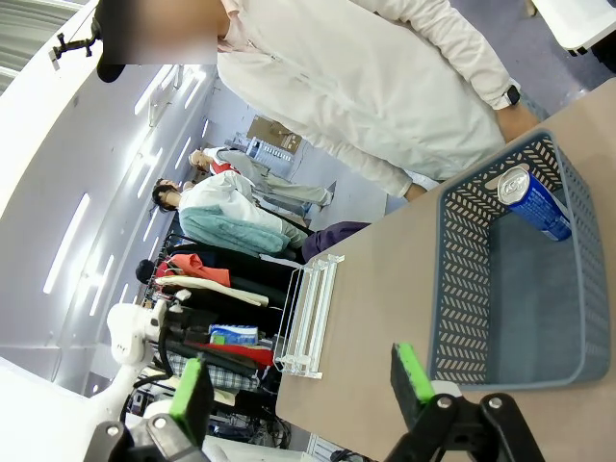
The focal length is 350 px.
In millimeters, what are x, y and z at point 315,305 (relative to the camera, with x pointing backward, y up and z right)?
(-1127, -222, 21)

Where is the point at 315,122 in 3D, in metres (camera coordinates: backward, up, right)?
(-0.662, 0.227, 0.013)

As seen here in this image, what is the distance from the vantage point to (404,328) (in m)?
0.68

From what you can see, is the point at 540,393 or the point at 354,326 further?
the point at 354,326

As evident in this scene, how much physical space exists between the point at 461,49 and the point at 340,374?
0.77 m

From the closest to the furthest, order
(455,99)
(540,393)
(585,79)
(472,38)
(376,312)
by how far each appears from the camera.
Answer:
(540,393) < (472,38) < (455,99) < (376,312) < (585,79)

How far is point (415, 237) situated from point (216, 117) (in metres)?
5.63

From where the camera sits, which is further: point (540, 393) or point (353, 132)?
point (353, 132)

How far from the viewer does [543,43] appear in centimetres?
137.1

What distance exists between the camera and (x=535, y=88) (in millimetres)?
1400

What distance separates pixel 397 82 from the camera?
55.9 cm

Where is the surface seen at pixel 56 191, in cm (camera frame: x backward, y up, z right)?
(-259.0, 42.9, -231.5)

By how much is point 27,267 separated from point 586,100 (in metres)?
3.62

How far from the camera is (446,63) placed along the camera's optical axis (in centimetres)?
54.9

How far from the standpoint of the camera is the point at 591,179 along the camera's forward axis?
1.240 ft

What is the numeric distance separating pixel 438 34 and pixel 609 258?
450mm

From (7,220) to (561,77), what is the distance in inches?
147.01

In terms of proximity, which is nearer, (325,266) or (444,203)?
(444,203)

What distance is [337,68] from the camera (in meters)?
0.55

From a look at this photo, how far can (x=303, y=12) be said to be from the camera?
19.53 inches

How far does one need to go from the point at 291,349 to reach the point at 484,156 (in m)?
0.88

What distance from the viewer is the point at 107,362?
13.209ft

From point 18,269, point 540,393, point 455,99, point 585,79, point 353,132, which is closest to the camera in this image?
point 540,393
